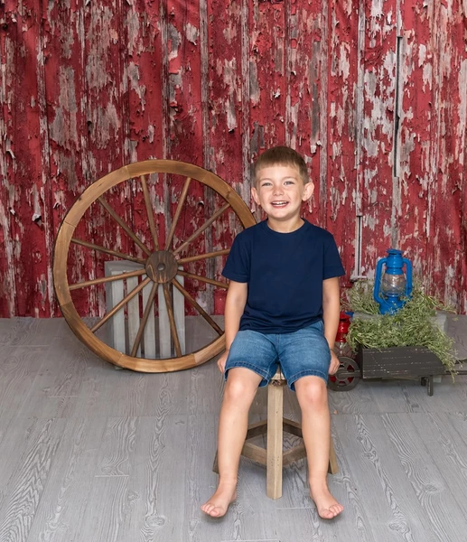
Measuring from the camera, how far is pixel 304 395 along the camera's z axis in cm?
189

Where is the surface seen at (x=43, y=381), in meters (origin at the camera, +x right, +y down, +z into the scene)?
(-0.76, 0.44, 2.82)

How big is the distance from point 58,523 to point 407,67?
2.65 meters

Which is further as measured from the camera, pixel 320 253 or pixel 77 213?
pixel 77 213

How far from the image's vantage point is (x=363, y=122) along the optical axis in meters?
3.51

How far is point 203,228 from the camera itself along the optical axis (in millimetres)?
3006

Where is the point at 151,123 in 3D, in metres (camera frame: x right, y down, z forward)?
(-0.41, -0.73, 3.50)

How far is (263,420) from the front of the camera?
2301mm

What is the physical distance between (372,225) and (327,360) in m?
1.76

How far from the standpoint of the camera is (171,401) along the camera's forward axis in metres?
2.62

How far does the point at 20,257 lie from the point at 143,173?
1.12 meters

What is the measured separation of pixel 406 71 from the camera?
3.45 m

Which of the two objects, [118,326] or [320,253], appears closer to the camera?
[320,253]

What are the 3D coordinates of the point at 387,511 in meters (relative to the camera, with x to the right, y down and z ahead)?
(0.41, 0.63, 1.86)

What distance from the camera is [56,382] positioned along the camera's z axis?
281 centimetres

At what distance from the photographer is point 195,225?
3.58m

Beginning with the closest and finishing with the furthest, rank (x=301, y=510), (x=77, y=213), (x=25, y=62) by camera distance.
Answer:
(x=301, y=510), (x=77, y=213), (x=25, y=62)

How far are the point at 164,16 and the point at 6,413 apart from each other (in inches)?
79.0

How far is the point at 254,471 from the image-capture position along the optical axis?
2.10 metres

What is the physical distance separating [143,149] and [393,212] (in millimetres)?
1303

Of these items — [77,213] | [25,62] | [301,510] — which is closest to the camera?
[301,510]

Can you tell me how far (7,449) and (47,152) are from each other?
1.75 meters
